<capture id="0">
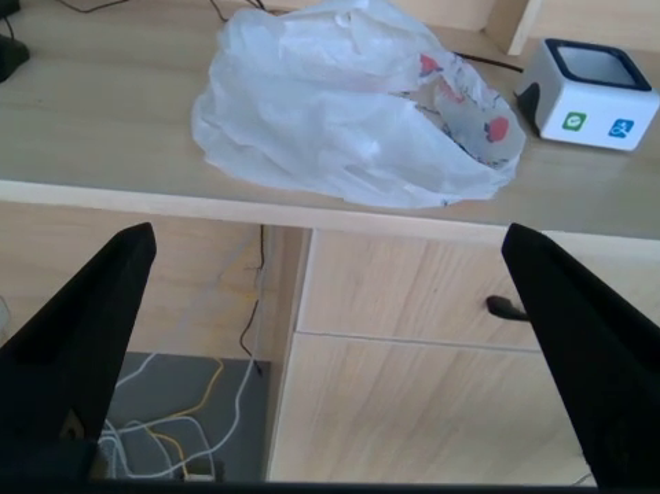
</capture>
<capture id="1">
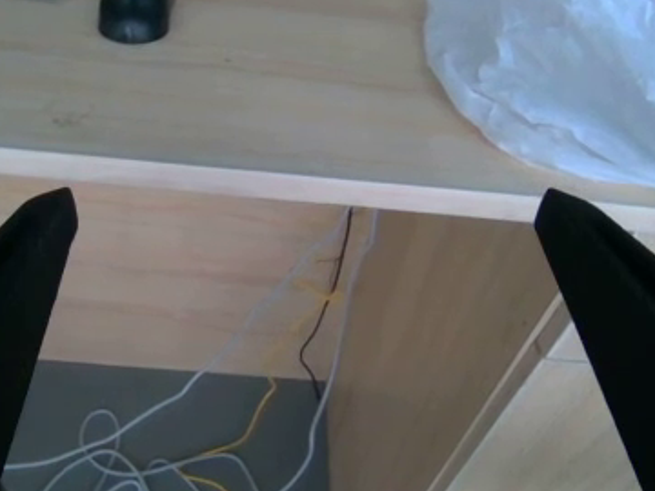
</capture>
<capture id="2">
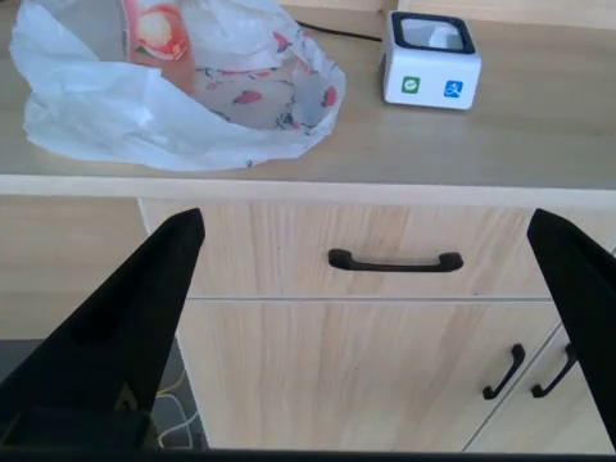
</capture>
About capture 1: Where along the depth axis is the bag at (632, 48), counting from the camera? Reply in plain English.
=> Somewhere near 319 mm.
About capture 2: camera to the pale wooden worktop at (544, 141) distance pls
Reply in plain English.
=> 425 mm from the camera.
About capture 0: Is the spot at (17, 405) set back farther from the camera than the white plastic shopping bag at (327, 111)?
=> nope
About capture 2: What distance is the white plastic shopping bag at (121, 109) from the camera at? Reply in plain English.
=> Around 295 mm.
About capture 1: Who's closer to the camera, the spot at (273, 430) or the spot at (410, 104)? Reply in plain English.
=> The spot at (410, 104) is the nearer one.
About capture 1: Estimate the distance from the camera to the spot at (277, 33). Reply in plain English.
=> Looks like 463 mm.
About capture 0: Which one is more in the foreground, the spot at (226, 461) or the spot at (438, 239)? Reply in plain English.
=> That's the spot at (438, 239).
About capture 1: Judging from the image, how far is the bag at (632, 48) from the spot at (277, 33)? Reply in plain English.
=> It's about 249 mm.
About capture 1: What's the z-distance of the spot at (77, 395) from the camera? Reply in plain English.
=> Approximately 1213 mm.
